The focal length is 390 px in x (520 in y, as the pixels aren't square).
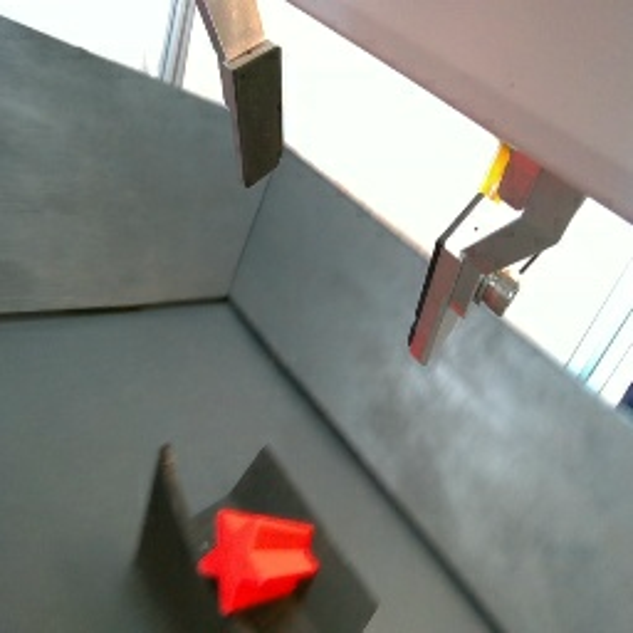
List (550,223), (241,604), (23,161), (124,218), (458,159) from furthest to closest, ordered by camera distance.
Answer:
1. (458,159)
2. (124,218)
3. (23,161)
4. (241,604)
5. (550,223)

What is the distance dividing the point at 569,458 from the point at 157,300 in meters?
0.443

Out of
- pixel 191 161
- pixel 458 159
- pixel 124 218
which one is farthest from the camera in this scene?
pixel 458 159

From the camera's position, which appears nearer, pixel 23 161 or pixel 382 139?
pixel 23 161

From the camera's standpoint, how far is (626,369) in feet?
1.416

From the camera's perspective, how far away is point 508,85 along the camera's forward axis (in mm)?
63

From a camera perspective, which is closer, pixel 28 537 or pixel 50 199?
pixel 28 537

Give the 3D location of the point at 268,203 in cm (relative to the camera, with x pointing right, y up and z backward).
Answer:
(-5.9, 12.7, -56.7)

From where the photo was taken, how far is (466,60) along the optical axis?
6.7 cm

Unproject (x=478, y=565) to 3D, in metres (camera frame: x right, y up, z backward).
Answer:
(0.153, -0.166, -0.346)

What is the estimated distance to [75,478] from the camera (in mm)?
266

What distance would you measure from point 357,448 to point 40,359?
0.298m

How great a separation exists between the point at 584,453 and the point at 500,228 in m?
0.369

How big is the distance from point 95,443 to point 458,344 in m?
0.361

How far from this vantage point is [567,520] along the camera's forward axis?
347 millimetres

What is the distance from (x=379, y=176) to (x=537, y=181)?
551 millimetres

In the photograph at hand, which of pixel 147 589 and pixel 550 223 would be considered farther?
pixel 147 589

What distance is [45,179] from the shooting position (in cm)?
36.2

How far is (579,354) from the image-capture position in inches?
17.59

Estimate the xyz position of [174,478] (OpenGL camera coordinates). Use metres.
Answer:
(-0.076, -0.067, -0.217)

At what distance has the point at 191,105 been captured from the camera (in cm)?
49.5

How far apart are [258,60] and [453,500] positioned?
345 millimetres

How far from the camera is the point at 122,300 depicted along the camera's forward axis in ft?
1.336
